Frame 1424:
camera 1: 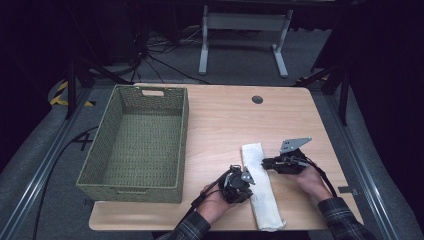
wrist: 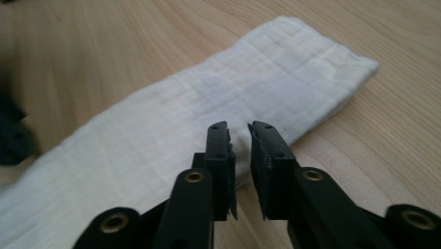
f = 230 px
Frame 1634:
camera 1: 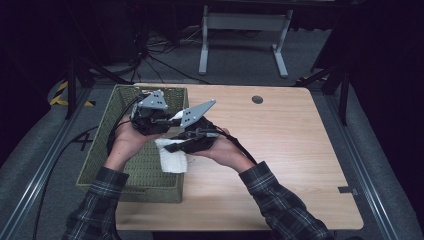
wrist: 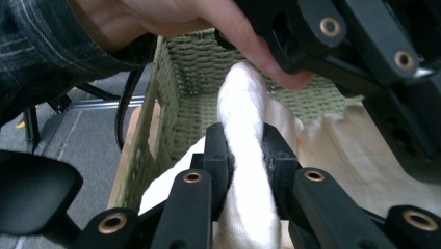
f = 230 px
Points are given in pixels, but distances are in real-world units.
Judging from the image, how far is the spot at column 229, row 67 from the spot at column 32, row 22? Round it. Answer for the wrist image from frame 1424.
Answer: The distance is about 21 centimetres.
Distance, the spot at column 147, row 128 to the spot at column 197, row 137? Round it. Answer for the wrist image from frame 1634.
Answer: Around 13 centimetres, point to point.
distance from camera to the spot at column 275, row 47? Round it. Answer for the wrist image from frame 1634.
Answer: The spot at column 275, row 47 sits about 10 centimetres away.
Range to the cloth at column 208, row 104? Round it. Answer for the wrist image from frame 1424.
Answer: The cloth at column 208, row 104 sits about 12 centimetres away.
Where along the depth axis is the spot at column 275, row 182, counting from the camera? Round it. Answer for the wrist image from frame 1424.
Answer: Somewhere near 7 centimetres.
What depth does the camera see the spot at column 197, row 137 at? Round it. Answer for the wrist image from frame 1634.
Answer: 34 centimetres.
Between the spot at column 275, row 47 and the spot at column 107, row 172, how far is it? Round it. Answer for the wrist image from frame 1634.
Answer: ~114 centimetres
